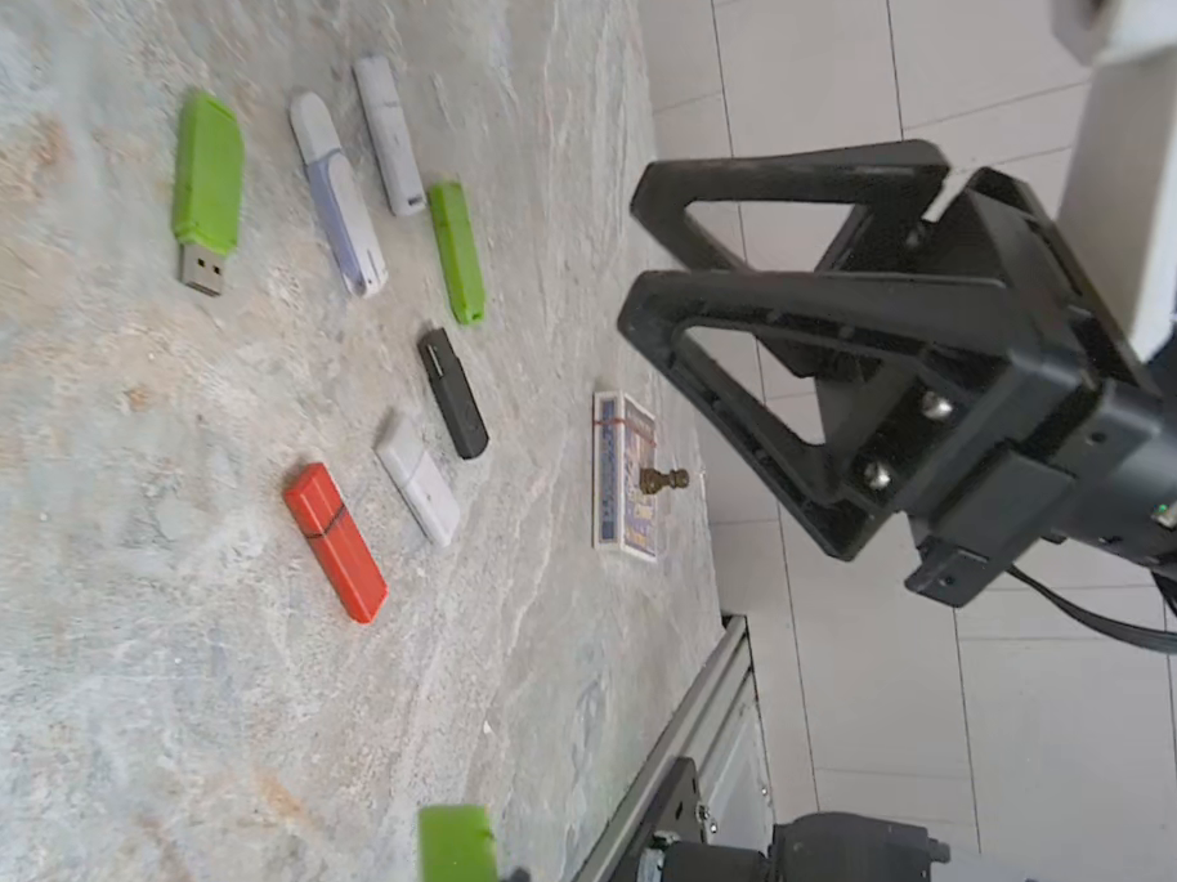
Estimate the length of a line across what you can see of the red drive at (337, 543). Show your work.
Actual size ≈ 5.4 cm
Edge pixels: (300, 474), (376, 613)
Size in the image = sqrt((376 - 300)^2 + (613 - 474)^2) = 158 px
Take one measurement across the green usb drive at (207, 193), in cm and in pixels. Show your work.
Actual size ≈ 5.4 cm
Edge pixels: (199, 291), (216, 99)
Size in the image = sqrt((216 - 199)^2 + (291 - 99)^2) = 193 px
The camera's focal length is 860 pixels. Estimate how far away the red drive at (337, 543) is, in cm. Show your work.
Distance from the camera = focal length * actual size / size in the image = 860 * 5.4 / 158 = 29.4 cm
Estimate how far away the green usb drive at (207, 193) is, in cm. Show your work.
Distance from the camera = focal length * actual size / size in the image = 860 * 5.4 / 193 = 24.1 cm
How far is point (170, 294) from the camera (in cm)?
23.8
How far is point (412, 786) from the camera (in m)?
0.31
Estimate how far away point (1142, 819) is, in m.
0.65
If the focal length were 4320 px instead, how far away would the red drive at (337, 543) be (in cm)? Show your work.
Distance from the camera = focal length * actual size / size in the image = 4320 * 5.4 / 158 = 147.6 cm
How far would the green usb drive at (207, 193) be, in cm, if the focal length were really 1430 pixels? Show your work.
Distance from the camera = focal length * actual size / size in the image = 1430 * 5.4 / 193 = 40.0 cm
